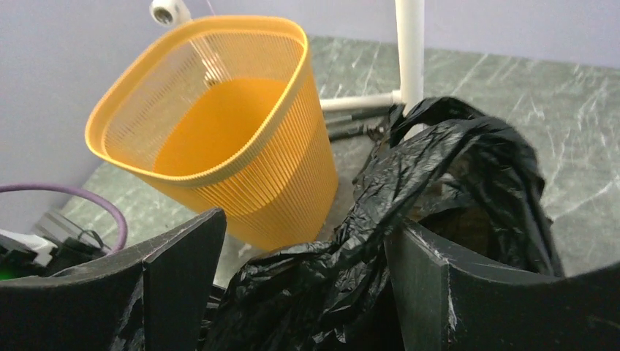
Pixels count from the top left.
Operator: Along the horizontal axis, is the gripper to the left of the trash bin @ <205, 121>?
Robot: Nope
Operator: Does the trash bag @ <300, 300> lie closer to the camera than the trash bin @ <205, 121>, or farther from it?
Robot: Closer
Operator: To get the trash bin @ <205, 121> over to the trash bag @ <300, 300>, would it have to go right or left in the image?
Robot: Right
